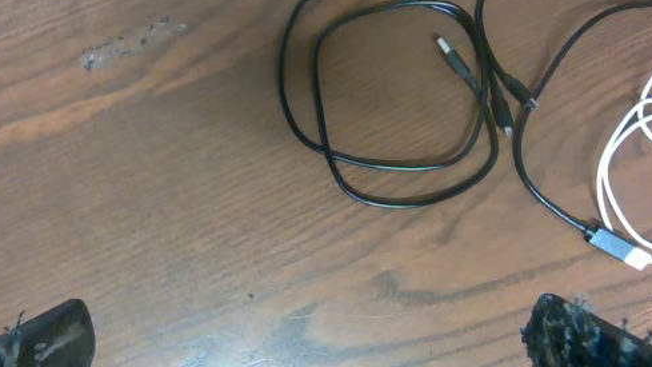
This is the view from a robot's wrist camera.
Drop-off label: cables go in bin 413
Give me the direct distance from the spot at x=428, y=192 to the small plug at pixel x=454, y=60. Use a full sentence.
Measured point to point, the spot at x=428, y=192 and the small plug at pixel x=454, y=60 are 10.1cm apart.
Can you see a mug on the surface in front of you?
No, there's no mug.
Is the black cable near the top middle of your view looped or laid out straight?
It is looped loosely on the surface.
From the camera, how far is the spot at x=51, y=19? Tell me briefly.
The spot at x=51, y=19 lies at roughly 31.3cm from the camera.
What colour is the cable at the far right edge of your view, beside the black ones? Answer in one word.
White
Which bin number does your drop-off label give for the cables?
Bin 413
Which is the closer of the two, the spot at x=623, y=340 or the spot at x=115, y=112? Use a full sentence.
Weighing the spot at x=623, y=340 against the spot at x=115, y=112 for camera distance, the nearer is the spot at x=623, y=340.
